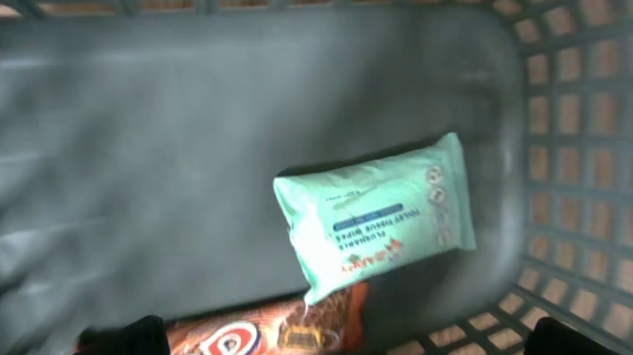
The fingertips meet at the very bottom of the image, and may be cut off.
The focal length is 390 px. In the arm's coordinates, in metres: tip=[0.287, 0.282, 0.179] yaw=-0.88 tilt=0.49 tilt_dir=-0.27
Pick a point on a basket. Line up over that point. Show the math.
Basket: at (568, 76)
Going straight down, the gripper lands at: (241, 212)
Error right in the picture ~ 0.202 m
Error up in the picture ~ 0.089 m
Picture right, in the arm's axes = (cos(yaw), sin(yaw)) = (cos(-0.88), sin(-0.88)) = (0.637, -0.771)
Picture up, in the arm's axes = (-sin(yaw), cos(yaw)) = (0.771, 0.637)
Move = error right * picture right + error up * picture up = 0.202 * (0.637, -0.771) + 0.089 * (0.771, 0.637) = (0.197, -0.099) m
New position = tip + move = (0.287, 0.282) + (0.197, -0.099) = (0.484, 0.183) m
Length of the move = sqrt(0.197**2 + (-0.099)**2) = 0.220 m
Lined up before the move (within 0.02 m)? 0.220 >= 0.02, so no
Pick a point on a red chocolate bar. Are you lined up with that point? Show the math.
Red chocolate bar: at (230, 346)
Going straight down, the gripper lands at: (241, 212)
Error right in the picture ~ -0.012 m
Error up in the picture ~ -0.079 m
Picture right, in the arm's axes = (cos(yaw), sin(yaw)) = (cos(-0.88), sin(-0.88)) = (0.637, -0.771)
Picture up, in the arm's axes = (-sin(yaw), cos(yaw)) = (0.771, 0.637)
Move = error right * picture right + error up * picture up = -0.012 * (0.637, -0.771) + (-0.079) * (0.771, 0.637) = (-0.069, -0.041) m
New position = tip + move = (0.287, 0.282) + (-0.069, -0.041) = (0.218, 0.241) m
Length of the move = sqrt((-0.069)**2 + (-0.041)**2) = 0.080 m
Lined up (within 0.02 m)? 0.080 >= 0.02, so no
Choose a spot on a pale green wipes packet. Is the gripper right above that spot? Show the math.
Pale green wipes packet: at (378, 214)
Going straight down, the gripper lands at: (241, 212)
Error right in the picture ~ 0.081 m
Error up in the picture ~ -0.001 m
Picture right, in the arm's axes = (cos(yaw), sin(yaw)) = (cos(-0.88), sin(-0.88)) = (0.637, -0.771)
Picture up, in the arm's axes = (-sin(yaw), cos(yaw)) = (0.771, 0.637)
Move = error right * picture right + error up * picture up = 0.081 * (0.637, -0.771) + (-0.001) * (0.771, 0.637) = (0.051, -0.063) m
New position = tip + move = (0.287, 0.282) + (0.051, -0.063) = (0.338, 0.219) m
Length of the move = sqrt(0.051**2 + (-0.063)**2) = 0.081 m
Lined up (within 0.02 m)? 0.081 >= 0.02, so no
